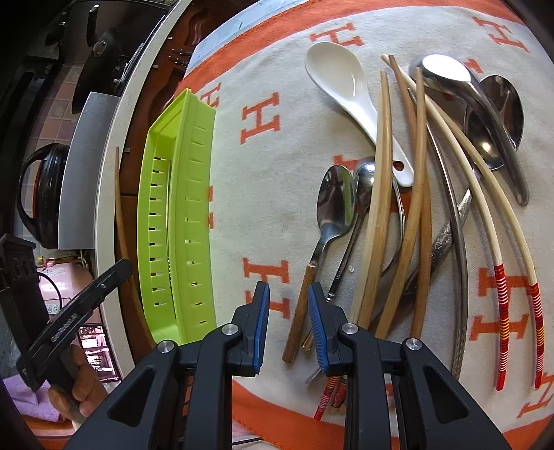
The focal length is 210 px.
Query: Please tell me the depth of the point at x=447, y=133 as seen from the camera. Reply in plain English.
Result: The depth is 8.1 cm.
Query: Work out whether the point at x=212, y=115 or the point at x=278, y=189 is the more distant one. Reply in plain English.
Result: The point at x=212, y=115 is further away.
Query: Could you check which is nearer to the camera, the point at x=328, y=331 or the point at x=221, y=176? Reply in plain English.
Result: The point at x=328, y=331 is the nearer one.
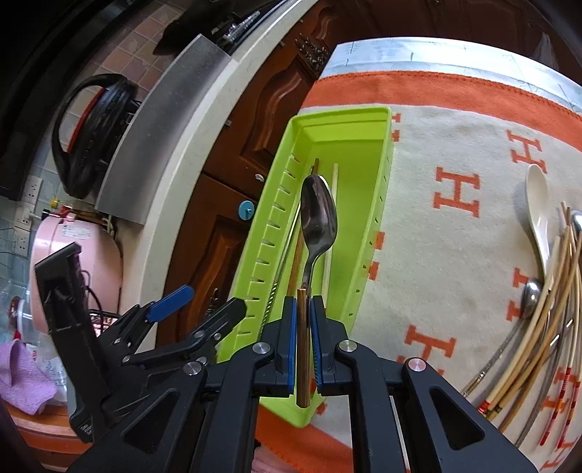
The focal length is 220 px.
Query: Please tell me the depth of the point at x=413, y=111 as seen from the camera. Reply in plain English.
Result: The depth is 19.8 cm.
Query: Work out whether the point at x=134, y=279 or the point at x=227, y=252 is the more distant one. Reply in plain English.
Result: The point at x=227, y=252 is further away.
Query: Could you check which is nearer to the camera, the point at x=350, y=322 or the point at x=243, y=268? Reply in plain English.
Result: The point at x=350, y=322 is the nearer one.
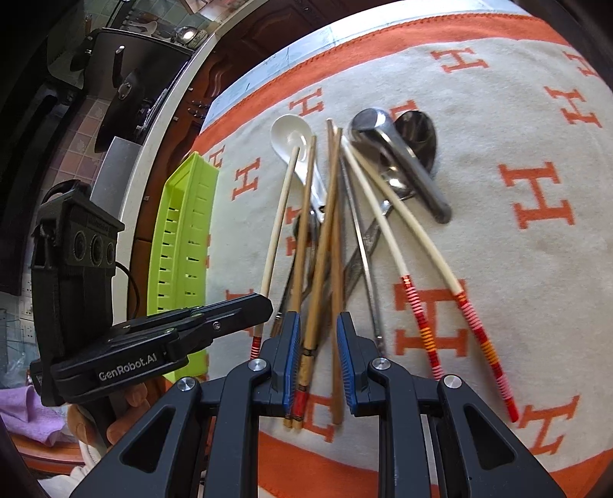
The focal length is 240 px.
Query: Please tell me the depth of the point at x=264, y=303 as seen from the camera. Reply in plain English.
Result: The depth is 15.0 cm.
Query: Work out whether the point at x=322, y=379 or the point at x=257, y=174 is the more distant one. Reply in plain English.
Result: The point at x=257, y=174 is further away.
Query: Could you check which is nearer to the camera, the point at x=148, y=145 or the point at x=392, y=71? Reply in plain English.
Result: The point at x=392, y=71 is the nearer one.
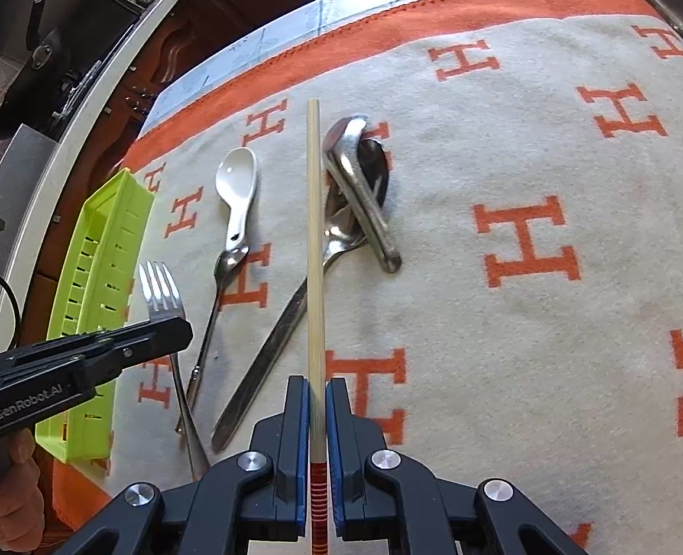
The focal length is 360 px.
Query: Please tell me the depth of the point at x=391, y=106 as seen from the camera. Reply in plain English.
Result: The depth is 23.1 cm.
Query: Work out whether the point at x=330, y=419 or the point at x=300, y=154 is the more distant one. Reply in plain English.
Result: The point at x=300, y=154 is further away.
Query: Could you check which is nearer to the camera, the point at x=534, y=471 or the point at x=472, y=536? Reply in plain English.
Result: The point at x=472, y=536 is the nearer one.
